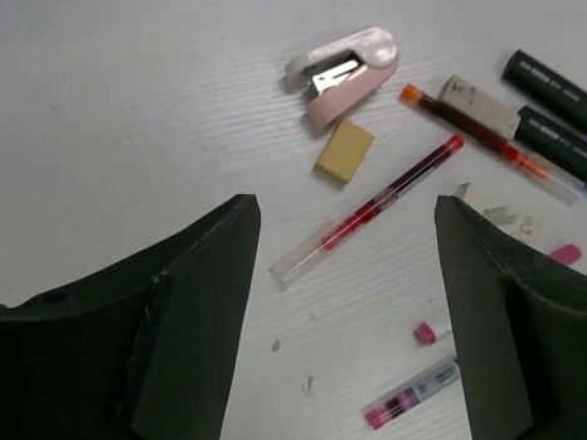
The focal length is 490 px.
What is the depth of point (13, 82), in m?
0.257
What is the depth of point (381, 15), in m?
0.325
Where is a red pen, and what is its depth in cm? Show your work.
Position in the image: (299, 262)
Opposite edges: (277, 277), (461, 138)
Apparent size = sqrt((461 - 277)^2 + (277 - 138)^2) = 231 px
True size: about 14.0 cm
Depth = focal length * true size / apparent size = 490 * 14.0 / 231 = 29.7 cm
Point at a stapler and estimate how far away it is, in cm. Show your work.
Position in the image: (343, 71)
Opposite edges: (311, 91), (395, 45)
Apparent size = sqrt((395 - 311)^2 + (91 - 45)^2) = 96 px
True size: about 5.7 cm
Depth = focal length * true size / apparent size = 490 * 5.7 / 96 = 29.1 cm
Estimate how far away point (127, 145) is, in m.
0.265
